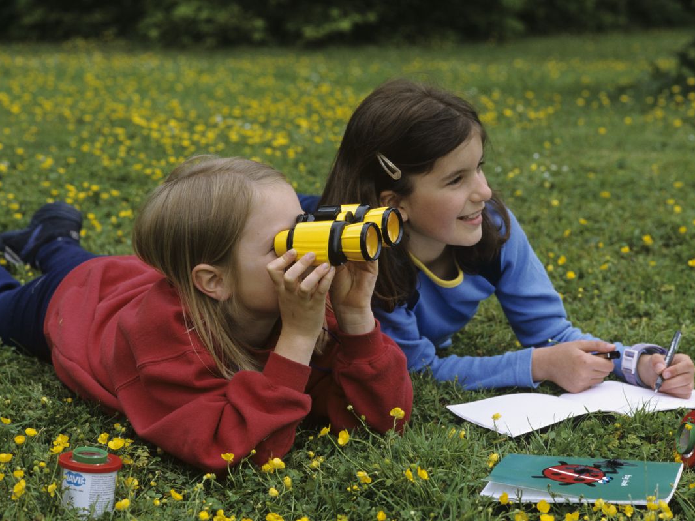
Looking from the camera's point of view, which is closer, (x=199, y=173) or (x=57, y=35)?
(x=199, y=173)

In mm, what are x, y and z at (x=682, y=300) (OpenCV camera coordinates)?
(1535, 185, 3823)

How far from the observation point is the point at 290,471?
2337mm

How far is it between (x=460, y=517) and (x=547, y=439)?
0.59m

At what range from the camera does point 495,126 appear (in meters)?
7.61

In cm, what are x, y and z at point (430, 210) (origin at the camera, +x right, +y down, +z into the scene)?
(28, -17, 285)

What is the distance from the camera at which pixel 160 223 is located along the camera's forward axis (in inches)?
95.3

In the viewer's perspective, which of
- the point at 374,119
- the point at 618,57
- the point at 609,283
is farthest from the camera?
the point at 618,57

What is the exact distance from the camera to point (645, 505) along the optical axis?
2.08m

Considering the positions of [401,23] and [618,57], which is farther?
[401,23]

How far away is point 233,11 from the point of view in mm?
17567

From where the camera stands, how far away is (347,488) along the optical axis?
2244 millimetres

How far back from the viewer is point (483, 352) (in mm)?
3507

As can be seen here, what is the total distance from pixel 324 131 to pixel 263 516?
17.3 feet

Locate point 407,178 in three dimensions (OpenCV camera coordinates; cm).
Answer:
(20, -28, 285)

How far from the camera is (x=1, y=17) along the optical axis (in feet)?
65.4

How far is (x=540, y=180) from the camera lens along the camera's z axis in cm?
563

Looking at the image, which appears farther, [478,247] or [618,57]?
[618,57]

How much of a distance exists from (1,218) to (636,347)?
11.7 ft

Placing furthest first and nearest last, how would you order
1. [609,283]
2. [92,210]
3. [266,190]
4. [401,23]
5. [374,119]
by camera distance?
1. [401,23]
2. [92,210]
3. [609,283]
4. [374,119]
5. [266,190]

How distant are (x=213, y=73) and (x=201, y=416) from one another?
9.78 m

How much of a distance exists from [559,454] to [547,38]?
1880cm

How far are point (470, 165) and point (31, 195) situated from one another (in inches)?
131
